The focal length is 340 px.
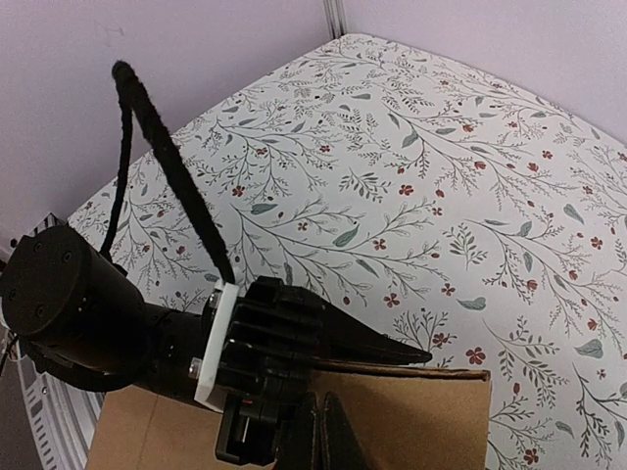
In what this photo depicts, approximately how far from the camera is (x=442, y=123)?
1.402ft

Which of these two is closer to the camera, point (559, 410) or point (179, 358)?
point (179, 358)

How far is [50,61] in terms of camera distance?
361 mm

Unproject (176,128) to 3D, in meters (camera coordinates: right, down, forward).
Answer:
(-0.270, -0.204, 0.594)

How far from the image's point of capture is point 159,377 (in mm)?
162

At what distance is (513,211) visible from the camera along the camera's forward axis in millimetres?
325

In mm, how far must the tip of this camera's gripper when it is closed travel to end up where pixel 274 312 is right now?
32

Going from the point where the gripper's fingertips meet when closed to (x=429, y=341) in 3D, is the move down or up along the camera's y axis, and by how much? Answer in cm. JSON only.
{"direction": "down", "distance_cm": 4.1}

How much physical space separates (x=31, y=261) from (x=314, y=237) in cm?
27.2

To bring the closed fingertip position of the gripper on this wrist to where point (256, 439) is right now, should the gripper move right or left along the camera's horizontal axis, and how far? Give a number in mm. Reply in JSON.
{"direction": "left", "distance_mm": 30}

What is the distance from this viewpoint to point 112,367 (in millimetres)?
142

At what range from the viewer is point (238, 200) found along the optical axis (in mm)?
410

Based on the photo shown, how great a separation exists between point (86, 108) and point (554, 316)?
0.709 m

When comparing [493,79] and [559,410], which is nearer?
[559,410]

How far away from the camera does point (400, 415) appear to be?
91 mm

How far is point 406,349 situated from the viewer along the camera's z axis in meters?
0.167

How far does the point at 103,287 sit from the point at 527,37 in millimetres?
598

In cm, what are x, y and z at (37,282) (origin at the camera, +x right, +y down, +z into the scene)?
(-12.3, 2.2, 11.2)

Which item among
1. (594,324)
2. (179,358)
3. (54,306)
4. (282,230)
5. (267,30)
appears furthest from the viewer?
(267,30)

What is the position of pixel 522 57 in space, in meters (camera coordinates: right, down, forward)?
(0.336, -0.284, 0.417)

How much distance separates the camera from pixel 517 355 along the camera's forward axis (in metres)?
0.242

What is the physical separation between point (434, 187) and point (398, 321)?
0.544ft

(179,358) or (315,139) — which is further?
(315,139)

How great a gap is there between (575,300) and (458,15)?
483 millimetres

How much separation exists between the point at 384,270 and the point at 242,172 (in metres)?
0.236

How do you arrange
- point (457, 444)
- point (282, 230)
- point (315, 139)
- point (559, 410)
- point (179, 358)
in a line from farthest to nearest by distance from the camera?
point (315, 139) > point (282, 230) > point (559, 410) > point (179, 358) > point (457, 444)

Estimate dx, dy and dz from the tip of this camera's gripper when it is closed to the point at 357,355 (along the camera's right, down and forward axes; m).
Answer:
(0.021, 0.011, 0.071)
